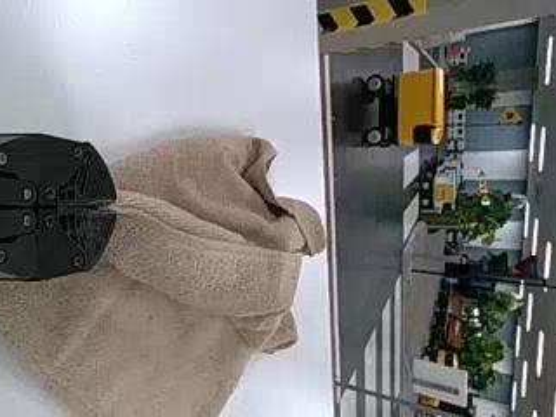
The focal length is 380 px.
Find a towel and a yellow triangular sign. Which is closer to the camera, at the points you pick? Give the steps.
Towel: pixel (138, 334), depth ≈ 28.9 cm
Yellow triangular sign: pixel (511, 117), depth ≈ 336.9 cm
Depths: 28.9 < 336.9
Closer to the camera: towel
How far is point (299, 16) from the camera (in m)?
0.53
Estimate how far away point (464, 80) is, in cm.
1172.2
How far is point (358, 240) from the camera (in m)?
3.95
